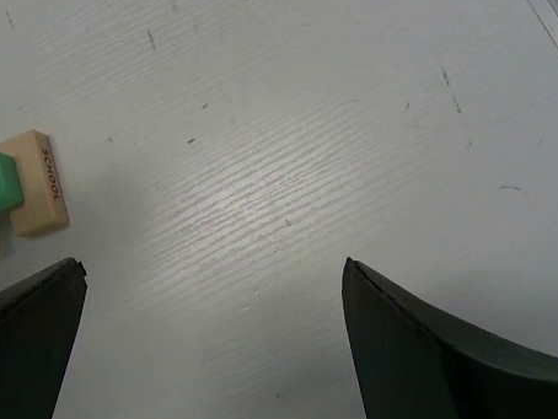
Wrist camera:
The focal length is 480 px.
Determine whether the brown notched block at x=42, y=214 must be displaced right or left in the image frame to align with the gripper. right
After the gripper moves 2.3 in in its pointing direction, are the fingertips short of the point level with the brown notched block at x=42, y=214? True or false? true
